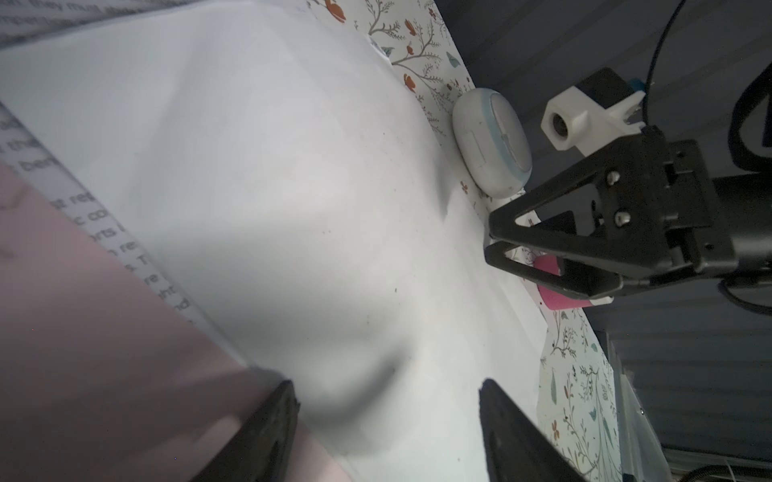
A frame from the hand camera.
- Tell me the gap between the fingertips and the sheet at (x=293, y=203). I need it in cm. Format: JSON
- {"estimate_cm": 8.2}
